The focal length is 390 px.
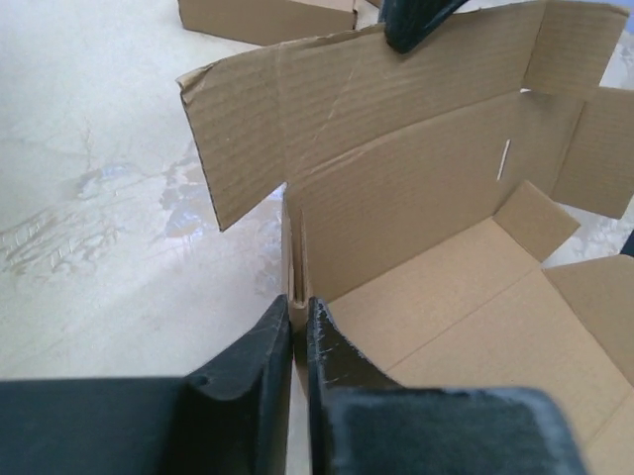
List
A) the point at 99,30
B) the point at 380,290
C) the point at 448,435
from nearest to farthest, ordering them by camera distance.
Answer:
the point at 448,435 → the point at 380,290 → the point at 99,30

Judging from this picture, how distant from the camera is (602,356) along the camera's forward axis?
251 mm

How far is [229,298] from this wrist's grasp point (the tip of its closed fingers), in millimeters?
134

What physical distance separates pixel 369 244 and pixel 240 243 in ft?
0.363

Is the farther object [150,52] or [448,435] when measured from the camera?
[150,52]

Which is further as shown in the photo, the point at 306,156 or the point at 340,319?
the point at 340,319

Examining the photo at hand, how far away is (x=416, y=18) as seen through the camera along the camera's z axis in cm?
14.6

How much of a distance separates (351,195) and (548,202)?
6.60 inches

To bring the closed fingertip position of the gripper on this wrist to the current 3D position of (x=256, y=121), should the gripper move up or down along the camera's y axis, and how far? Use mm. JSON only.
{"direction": "up", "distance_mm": 64}

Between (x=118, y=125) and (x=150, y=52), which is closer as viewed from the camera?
(x=118, y=125)

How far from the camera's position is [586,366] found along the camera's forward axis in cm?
24.6

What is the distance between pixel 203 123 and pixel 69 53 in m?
0.365

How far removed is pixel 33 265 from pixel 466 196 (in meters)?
0.299

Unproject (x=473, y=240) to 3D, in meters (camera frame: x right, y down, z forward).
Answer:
(0.112, 0.000, 0.287)

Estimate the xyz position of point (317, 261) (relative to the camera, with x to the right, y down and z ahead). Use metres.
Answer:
(-0.003, 0.011, 0.201)

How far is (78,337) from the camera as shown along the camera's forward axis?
9.60 inches

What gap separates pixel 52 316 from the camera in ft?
0.815

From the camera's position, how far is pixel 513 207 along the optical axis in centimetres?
28.7

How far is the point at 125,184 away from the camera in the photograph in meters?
0.304

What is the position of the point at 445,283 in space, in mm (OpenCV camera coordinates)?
(84, 29, 264)

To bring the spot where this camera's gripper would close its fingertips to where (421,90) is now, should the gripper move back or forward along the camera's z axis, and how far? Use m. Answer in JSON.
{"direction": "forward", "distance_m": 0.029}

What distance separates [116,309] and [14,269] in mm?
78

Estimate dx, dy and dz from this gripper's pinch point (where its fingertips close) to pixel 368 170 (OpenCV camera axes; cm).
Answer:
(3.0, -5.8, 3.7)

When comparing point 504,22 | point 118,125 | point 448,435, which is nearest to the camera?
point 448,435

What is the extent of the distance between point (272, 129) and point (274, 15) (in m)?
0.310

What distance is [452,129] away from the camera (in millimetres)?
205

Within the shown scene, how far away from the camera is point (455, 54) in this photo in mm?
177
